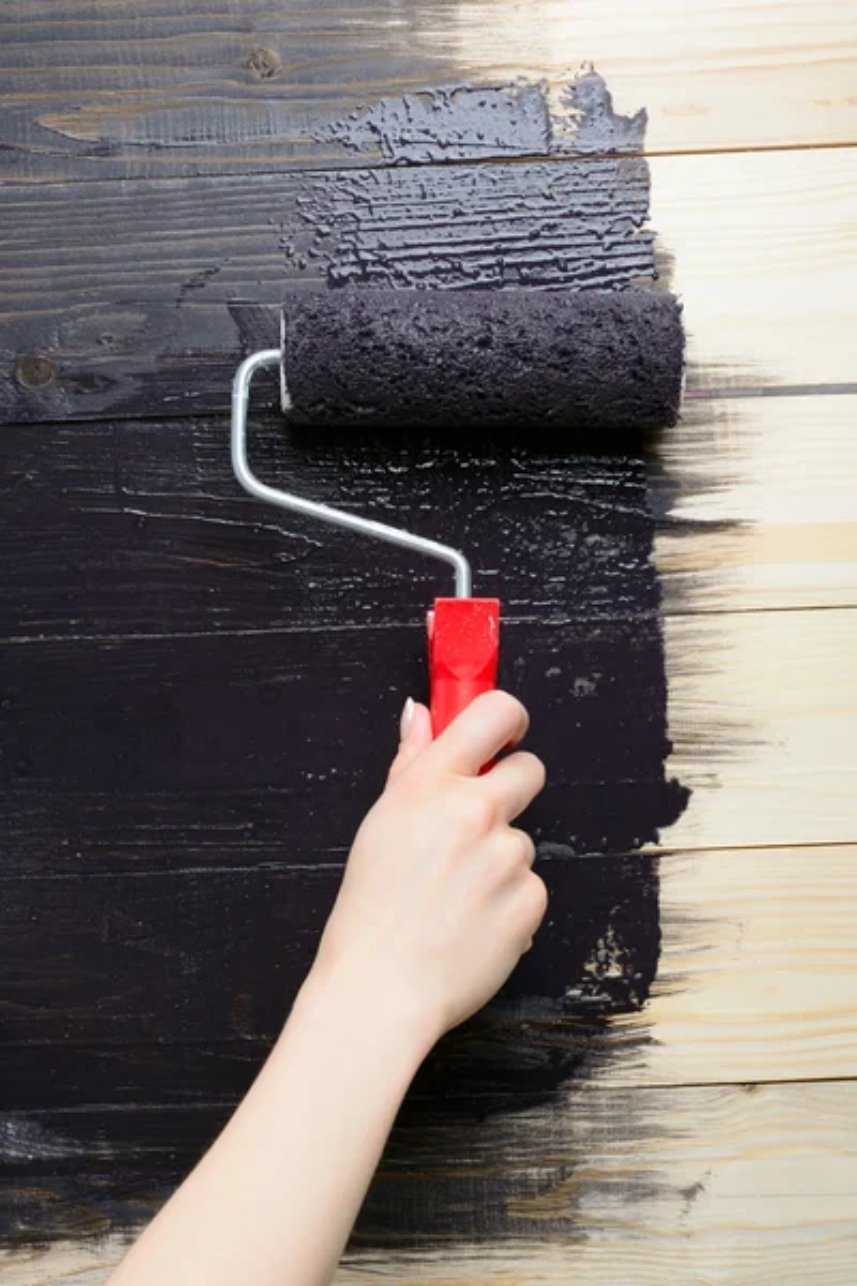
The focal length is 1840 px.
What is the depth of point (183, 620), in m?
0.806
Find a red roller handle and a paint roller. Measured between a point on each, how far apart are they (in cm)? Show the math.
Red roller handle: pixel (461, 654), depth ≈ 73.3 cm
Paint roller: pixel (463, 399), depth ≈ 76.4 cm
Difference across the image ≈ 10.6 cm
Depth difference = 76.4 - 73.3 = 3.1 cm
Straight-line distance = √(difference across the image² + depth difference²) = √(10.6² + 3.1²) = 11.0 cm
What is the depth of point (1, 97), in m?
0.815
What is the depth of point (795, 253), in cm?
80.3
